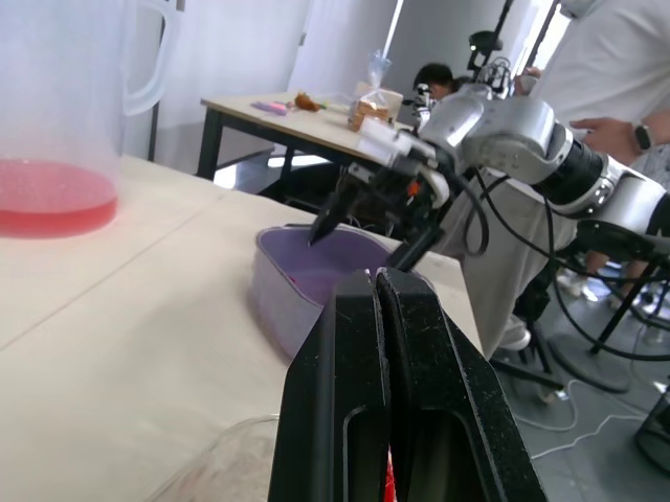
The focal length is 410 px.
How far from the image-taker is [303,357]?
0.069 metres

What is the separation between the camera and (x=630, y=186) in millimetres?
347

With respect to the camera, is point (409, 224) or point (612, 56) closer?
point (409, 224)

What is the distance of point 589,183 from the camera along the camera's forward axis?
349 millimetres

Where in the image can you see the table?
[353, 137]

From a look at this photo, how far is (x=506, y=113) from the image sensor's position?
343mm

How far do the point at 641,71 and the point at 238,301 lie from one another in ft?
3.246

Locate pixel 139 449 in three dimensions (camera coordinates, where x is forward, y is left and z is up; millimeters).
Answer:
(251, 120, -122)

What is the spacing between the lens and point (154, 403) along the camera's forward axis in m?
0.284

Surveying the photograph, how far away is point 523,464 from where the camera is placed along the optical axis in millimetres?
54

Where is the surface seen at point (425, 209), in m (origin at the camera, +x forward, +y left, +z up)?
(0.334, -0.073, 0.034)

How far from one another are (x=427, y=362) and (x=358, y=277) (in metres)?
0.026

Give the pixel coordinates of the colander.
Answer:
(298, 274)

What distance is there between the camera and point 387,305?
7.5 cm

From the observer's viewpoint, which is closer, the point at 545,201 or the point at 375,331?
the point at 375,331

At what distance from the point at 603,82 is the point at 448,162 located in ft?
2.662

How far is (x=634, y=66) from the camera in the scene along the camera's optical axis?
0.876 m

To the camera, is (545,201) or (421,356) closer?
(421,356)

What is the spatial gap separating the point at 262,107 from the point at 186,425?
118.6 cm
